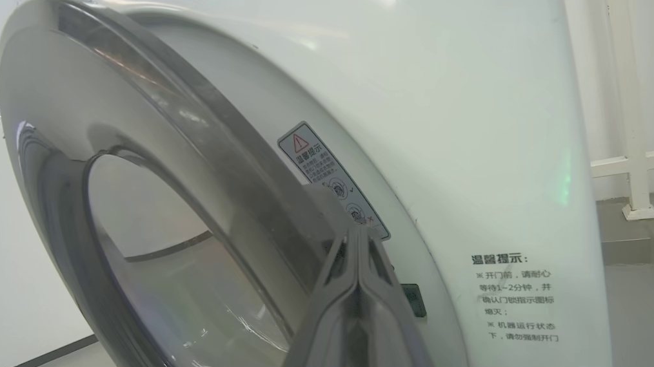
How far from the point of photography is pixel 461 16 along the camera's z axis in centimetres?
8.9

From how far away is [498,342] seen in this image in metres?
0.116

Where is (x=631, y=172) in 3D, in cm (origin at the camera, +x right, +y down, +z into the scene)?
(71.3, -2.5, 66.8)

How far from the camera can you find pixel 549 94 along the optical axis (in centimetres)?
8.4

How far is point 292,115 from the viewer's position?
13.3 centimetres

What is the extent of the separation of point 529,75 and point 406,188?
0.054 m

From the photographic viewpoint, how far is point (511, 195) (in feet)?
0.321

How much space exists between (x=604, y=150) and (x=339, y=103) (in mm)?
903

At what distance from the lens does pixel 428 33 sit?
96 mm

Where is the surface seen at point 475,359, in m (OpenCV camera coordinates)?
(0.061, 0.073, 0.124)

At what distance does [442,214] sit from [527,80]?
0.171ft

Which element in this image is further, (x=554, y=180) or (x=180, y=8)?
(x=180, y=8)

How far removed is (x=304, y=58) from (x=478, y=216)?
0.087 metres

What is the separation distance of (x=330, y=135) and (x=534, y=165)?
73 millimetres

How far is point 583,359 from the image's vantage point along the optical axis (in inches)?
3.97

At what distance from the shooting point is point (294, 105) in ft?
0.431

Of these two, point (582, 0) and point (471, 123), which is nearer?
point (471, 123)

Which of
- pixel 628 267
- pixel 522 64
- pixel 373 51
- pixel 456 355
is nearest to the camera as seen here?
pixel 522 64

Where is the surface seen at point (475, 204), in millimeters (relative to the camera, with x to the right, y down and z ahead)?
(52, 7, 105)

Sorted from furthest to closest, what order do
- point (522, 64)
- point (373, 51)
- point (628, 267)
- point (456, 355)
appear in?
point (628, 267), point (456, 355), point (373, 51), point (522, 64)

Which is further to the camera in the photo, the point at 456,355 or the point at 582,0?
the point at 582,0

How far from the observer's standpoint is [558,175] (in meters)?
0.089

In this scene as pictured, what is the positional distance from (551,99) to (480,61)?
0.91 inches
